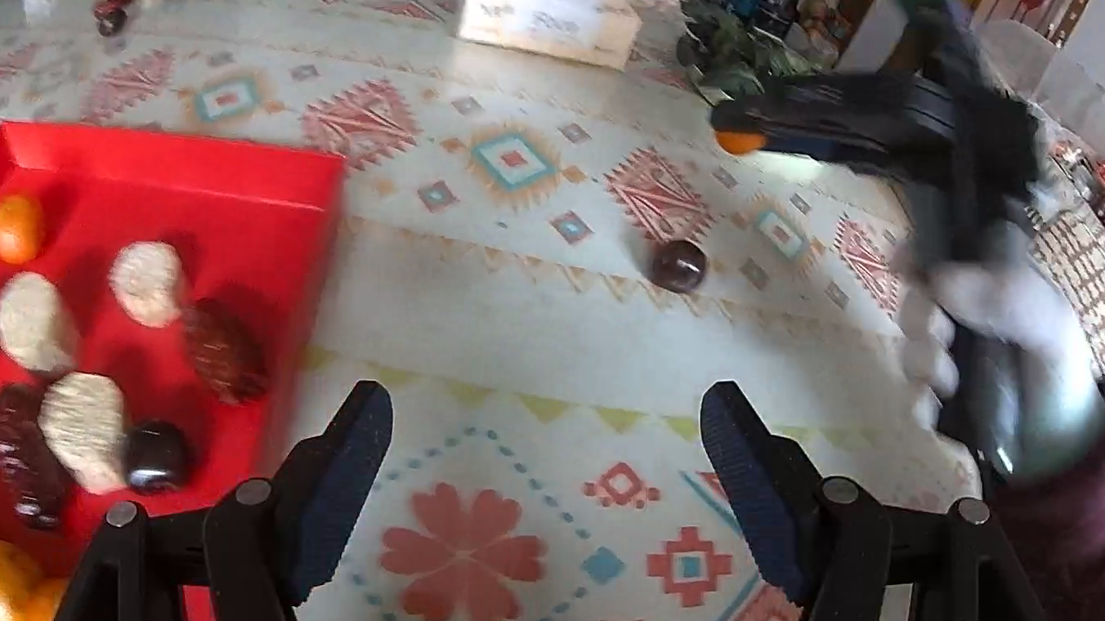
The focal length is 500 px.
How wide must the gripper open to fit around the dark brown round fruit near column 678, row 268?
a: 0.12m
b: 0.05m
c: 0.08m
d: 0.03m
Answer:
d: 0.03m
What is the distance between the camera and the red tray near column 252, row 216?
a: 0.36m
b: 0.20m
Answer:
b: 0.20m
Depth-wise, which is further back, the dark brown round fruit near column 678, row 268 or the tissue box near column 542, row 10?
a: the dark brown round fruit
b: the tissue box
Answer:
b: the tissue box
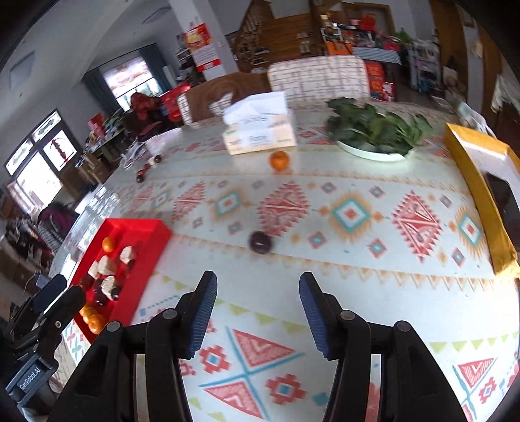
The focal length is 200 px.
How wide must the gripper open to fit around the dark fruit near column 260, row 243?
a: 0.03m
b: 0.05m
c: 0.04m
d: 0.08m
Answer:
a: 0.03m
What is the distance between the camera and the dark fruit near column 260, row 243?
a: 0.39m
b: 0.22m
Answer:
b: 0.22m
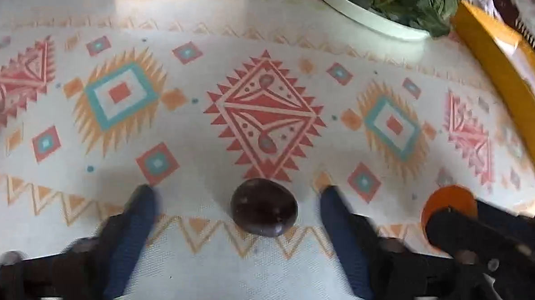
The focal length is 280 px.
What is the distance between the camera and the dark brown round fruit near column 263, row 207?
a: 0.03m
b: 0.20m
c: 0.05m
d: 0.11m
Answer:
d: 0.11m
